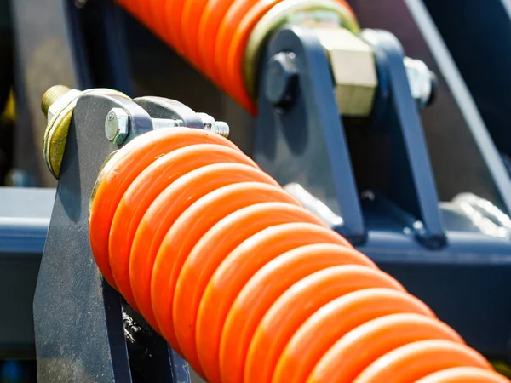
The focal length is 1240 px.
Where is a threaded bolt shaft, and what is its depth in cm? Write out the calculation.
Position in the image: (52, 97)
Endpoints: (41, 109), (63, 85)
Size in pixels = √((63 - 41)² + (109 - 85)²) = 33 px
True size ≈ 1.8 cm
Depth = focal length · true size / size in pixels = 1240 · 1.8 / 33 = 67.6 cm
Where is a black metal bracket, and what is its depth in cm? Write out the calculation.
Position in the image: (326, 142)
Endpoints: (266, 50), (444, 242)
Size in pixels = √((444 - 266)² + (242 - 50)²) = 262 px
True size ≈ 18.0 cm
Depth = focal length · true size / size in pixels = 1240 · 18.0 / 262 = 85.2 cm
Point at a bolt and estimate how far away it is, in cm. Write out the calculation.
Position in the image: (281, 80)
Endpoints: (278, 107), (284, 52)
Size in pixels = √((284 - 278)² + (107 - 52)²) = 55 px
True size ≈ 3.8 cm
Depth = focal length · true size / size in pixels = 1240 · 3.8 / 55 = 85.7 cm
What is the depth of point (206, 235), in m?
0.55
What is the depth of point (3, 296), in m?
0.68
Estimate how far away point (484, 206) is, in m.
0.91
